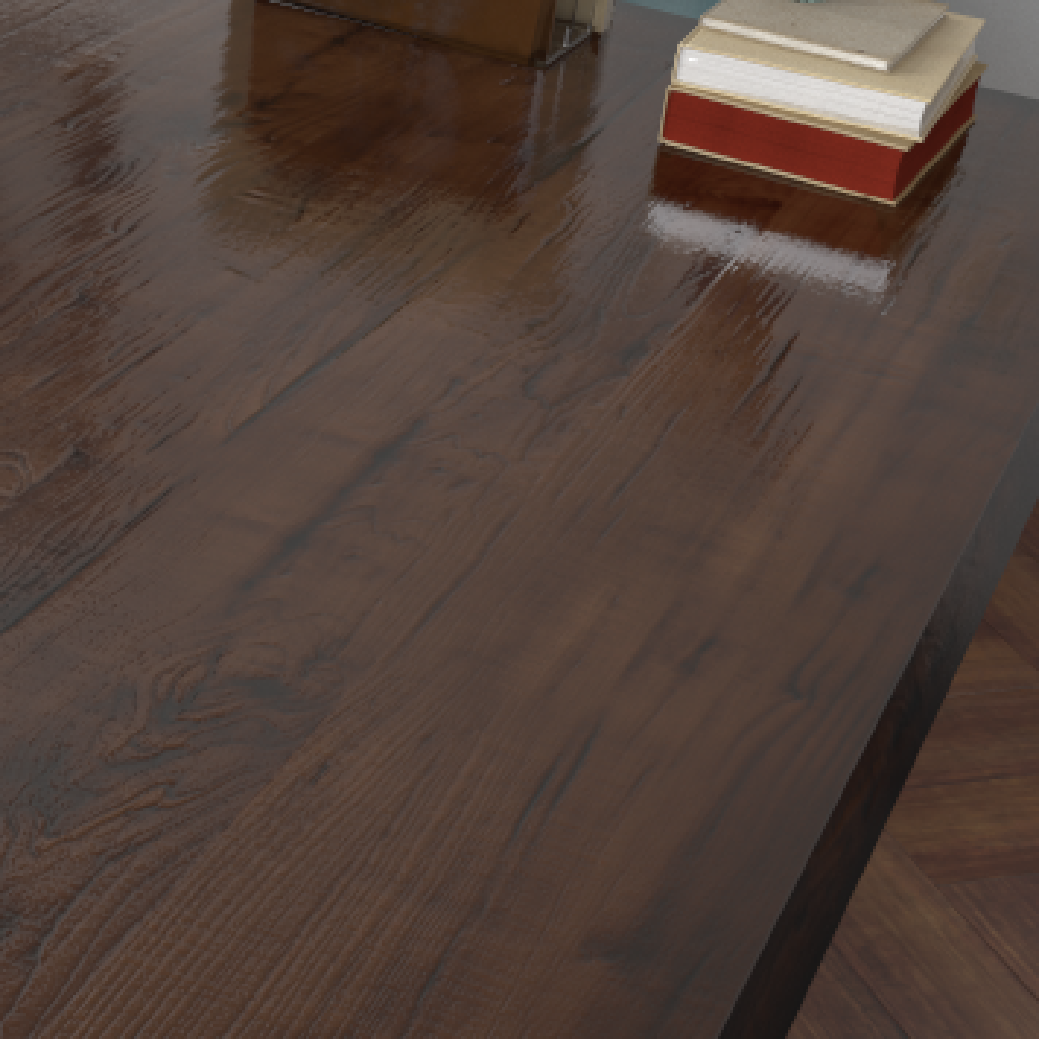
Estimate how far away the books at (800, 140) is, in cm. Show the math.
Edges: (661, 138), (970, 127)
True size ≈ 20.9 cm
Apparent size = √((970 − 661)² + (138 − 127)²) = 309 px
Focal length ≈ 2590 px
Distance = focal length × true size / apparent size = 2590 × 20.9 / 309 = 175.2 cm
